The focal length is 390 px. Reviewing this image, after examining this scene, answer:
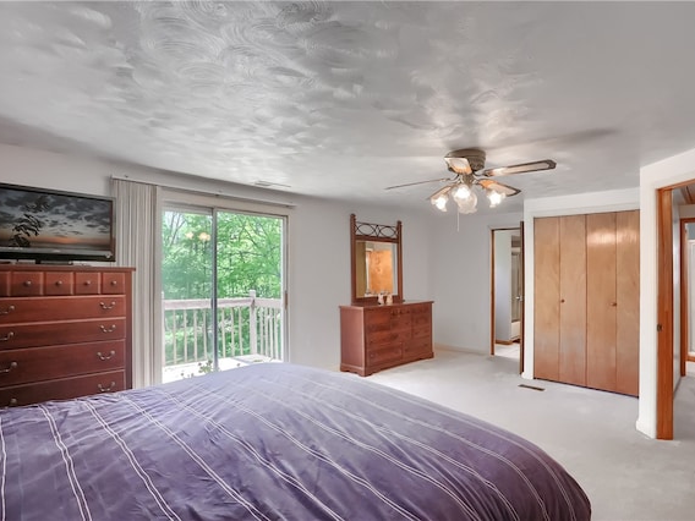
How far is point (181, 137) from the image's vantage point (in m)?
2.76

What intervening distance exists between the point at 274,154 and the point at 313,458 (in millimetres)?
2439

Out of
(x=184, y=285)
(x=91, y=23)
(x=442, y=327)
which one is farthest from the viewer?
(x=442, y=327)

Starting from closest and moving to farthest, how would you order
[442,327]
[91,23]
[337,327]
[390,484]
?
[390,484] < [91,23] < [337,327] < [442,327]

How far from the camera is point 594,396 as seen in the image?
167 inches

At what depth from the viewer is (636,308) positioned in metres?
4.23

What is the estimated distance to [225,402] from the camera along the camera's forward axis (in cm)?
190

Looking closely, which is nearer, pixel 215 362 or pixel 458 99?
pixel 458 99

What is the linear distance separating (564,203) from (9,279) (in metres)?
5.37

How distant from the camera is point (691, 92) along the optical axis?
1.97 meters

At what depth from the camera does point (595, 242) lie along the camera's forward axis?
453 cm

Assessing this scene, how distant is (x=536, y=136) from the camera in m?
2.65

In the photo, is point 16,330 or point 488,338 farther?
point 488,338

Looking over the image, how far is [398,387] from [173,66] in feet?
13.1

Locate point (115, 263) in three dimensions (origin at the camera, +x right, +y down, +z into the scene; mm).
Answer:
(-2006, 26, 3445)

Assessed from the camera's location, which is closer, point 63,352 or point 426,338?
point 63,352

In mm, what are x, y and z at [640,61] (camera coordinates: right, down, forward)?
(1306, -885, 1685)

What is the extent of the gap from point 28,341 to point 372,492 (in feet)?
8.27

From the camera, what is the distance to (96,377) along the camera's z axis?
2.78 metres

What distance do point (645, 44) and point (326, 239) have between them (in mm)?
4180

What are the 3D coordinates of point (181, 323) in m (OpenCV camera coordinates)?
(-1.77, 0.67, 4.23)

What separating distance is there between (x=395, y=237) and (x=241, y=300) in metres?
2.81

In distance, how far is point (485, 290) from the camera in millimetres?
6487
